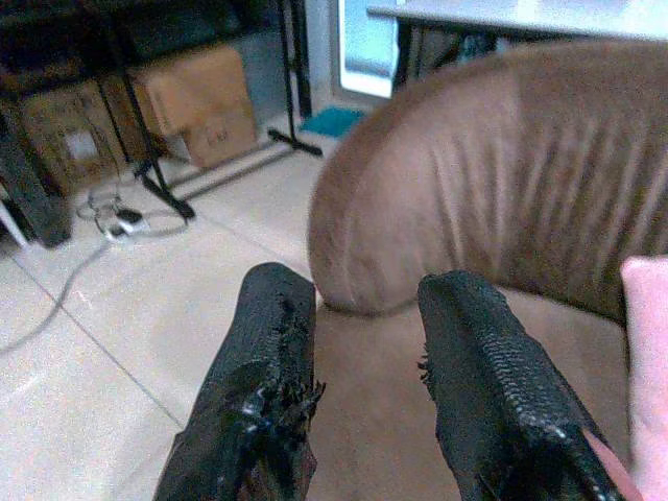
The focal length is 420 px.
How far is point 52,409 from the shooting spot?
1015mm

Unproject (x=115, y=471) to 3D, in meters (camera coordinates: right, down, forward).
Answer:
(-0.473, 0.478, 0.898)

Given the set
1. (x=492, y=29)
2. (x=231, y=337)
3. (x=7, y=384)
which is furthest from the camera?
(x=7, y=384)

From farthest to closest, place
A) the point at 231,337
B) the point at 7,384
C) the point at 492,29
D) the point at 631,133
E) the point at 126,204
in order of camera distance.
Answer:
the point at 126,204, the point at 7,384, the point at 492,29, the point at 631,133, the point at 231,337

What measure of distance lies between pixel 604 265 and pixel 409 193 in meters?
0.317

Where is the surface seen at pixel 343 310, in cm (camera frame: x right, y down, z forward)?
(1.1, 10.5, 69.7)

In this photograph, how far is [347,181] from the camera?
0.609 metres

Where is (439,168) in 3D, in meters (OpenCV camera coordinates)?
(0.153, -0.116, 0.634)

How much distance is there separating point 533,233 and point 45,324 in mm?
1304

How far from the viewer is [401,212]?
0.625m

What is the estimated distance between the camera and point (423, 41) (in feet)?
3.519

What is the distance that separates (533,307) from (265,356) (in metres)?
0.725

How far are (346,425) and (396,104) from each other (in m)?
0.466

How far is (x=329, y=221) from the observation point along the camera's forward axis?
61.7 centimetres

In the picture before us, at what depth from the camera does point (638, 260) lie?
601 mm

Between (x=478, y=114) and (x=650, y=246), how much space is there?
12.16 inches

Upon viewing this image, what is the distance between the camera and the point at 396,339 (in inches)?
25.43

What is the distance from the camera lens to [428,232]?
65.8 cm

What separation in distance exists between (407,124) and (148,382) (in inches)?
35.00

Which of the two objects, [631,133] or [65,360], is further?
[65,360]

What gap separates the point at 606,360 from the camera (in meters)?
0.609

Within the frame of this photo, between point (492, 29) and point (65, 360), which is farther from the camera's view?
point (65, 360)

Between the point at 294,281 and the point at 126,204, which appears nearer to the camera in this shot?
the point at 294,281
